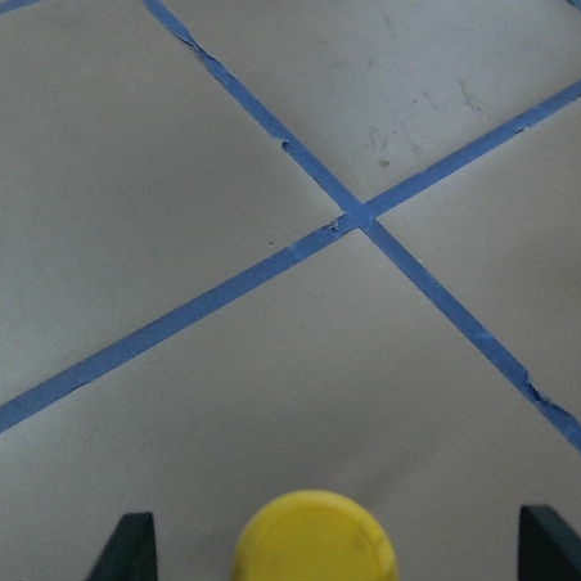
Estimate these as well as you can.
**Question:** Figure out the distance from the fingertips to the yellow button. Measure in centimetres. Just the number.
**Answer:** 2.7

